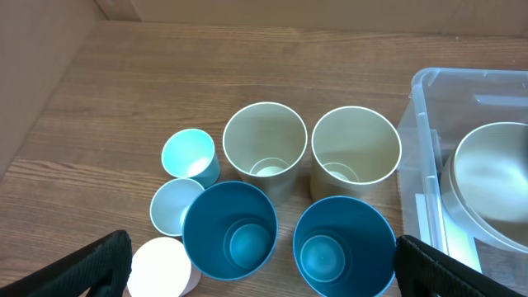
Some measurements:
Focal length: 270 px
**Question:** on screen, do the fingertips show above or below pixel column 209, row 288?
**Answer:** In the 2D image, the fingertips are above pixel column 209, row 288.

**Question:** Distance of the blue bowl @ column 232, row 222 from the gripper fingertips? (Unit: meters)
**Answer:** About 0.279 meters.

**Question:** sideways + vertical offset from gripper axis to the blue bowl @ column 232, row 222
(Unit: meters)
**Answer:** To line the gripper up with the blue bowl @ column 232, row 222 in its own frame, it should move 0.045 meters to the left and 0.176 meters down.

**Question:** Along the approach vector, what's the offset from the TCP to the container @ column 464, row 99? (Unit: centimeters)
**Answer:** 29.8 centimeters in the pointing direction.

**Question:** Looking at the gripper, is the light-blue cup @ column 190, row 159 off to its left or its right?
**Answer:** The answer is left.

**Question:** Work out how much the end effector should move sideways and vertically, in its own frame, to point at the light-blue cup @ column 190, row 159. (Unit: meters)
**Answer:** Go 0.120 meters to the left and 0.130 meters down.

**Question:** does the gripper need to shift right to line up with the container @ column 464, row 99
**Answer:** Yes

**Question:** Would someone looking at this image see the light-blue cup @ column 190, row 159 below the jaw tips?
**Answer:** No.

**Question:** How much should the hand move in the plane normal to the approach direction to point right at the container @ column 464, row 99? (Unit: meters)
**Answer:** To line the gripper up with the container @ column 464, row 99 in its own frame, it should move 0.282 meters to the right and 0.029 meters down.

